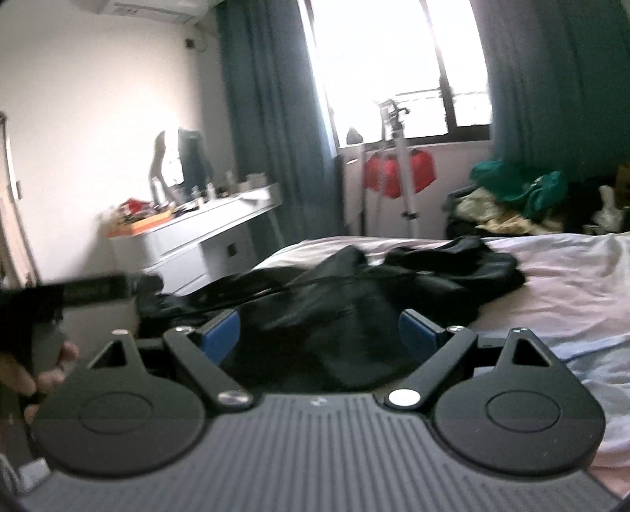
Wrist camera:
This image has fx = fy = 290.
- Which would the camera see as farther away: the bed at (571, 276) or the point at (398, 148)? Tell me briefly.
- The point at (398, 148) is the more distant one.
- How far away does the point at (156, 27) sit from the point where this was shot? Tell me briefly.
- Roughly 1.37 metres.
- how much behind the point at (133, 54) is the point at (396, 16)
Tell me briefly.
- The point at (396, 16) is farther by 0.25 metres.
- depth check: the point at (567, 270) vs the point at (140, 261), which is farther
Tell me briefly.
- It's the point at (140, 261).
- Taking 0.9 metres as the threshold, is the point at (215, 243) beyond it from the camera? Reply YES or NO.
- YES
